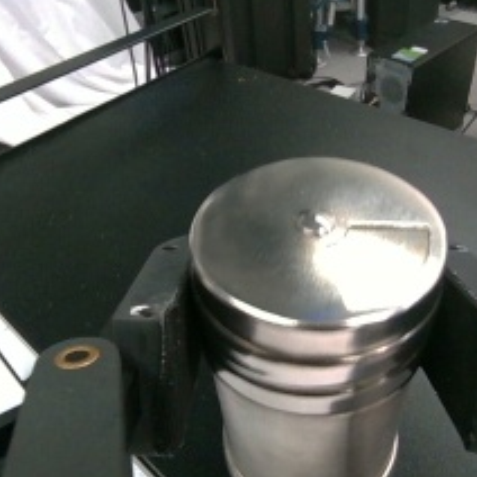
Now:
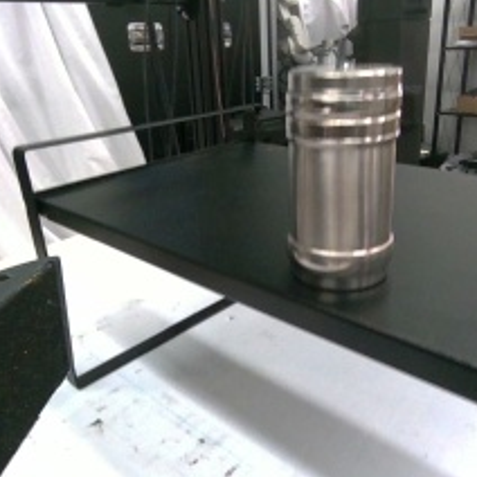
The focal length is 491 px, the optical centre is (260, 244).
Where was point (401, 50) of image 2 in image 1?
out of view
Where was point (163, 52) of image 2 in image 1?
out of view
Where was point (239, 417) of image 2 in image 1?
hidden
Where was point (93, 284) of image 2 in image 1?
hidden
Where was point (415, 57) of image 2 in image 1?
out of view
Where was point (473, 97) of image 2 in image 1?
out of view
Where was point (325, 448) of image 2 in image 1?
out of view
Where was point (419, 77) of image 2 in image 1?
out of view
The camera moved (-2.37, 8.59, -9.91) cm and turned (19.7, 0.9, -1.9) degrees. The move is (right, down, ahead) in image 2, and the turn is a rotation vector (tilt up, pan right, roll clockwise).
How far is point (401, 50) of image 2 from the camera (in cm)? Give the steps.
Same point in image 1: out of view, so can't triangulate
Estimated depth ≈ 223.3 cm
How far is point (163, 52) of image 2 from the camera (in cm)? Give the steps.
Same point in image 1: out of view, so can't triangulate
Estimated depth ≈ 196.8 cm
